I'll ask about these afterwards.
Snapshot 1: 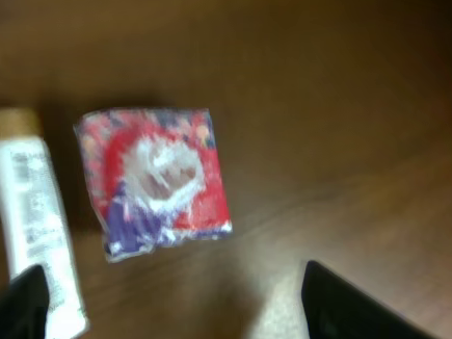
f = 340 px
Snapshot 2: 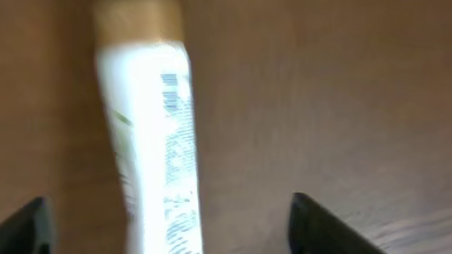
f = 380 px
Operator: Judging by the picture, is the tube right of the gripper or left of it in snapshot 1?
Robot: left
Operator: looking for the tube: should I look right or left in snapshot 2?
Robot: left
